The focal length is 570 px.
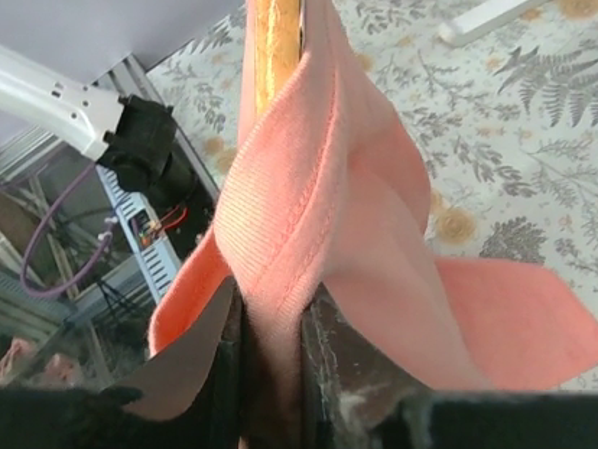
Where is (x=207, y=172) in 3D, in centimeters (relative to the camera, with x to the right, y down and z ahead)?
(-11.8, -6.7, 72.0)

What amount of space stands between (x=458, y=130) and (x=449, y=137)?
0.01 metres

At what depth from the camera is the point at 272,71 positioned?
14.5 cm

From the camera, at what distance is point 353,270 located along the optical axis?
6.14 inches

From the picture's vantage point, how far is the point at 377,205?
181mm

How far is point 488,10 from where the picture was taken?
67.0cm

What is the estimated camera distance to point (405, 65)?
697 mm

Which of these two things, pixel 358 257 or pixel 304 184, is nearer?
pixel 304 184

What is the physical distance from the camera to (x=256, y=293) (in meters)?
0.13

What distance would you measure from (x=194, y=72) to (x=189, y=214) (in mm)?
248

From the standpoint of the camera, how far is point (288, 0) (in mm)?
146

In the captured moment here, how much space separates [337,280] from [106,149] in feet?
1.59

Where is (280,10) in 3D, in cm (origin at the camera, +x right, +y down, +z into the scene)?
(-0.5, -5.6, 14.5)

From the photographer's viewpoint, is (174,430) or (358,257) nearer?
(174,430)

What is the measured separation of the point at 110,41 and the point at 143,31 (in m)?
0.05

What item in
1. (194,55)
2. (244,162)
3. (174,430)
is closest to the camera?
(174,430)

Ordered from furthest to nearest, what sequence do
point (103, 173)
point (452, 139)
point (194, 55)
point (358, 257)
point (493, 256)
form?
point (194, 55) > point (103, 173) > point (452, 139) > point (493, 256) > point (358, 257)

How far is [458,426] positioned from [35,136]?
0.96 meters

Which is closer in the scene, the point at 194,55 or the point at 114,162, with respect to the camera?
the point at 114,162

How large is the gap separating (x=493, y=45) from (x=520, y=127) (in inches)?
4.93

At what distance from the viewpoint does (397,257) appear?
0.583 feet

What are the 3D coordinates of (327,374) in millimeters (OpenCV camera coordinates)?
(4, 22, 85)

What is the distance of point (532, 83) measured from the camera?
627 millimetres
